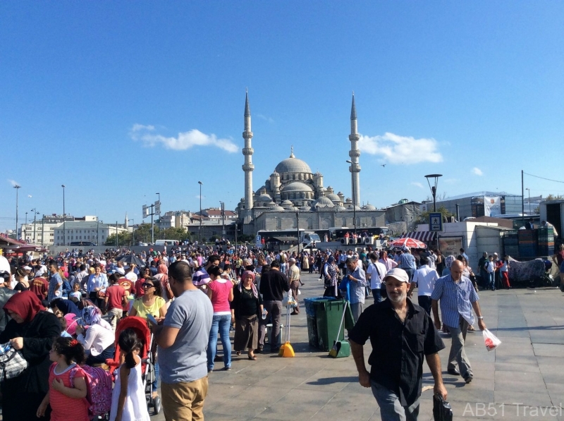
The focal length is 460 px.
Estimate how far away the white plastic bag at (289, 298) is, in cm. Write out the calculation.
Edge pixels: (291, 289), (291, 307)
True span ≈ 32.7 cm
Span in pixels = 307 - 289 = 18 px
Distance = focal length * true span / span in pixels = 460 * 32.7 / 18 = 835.7 cm
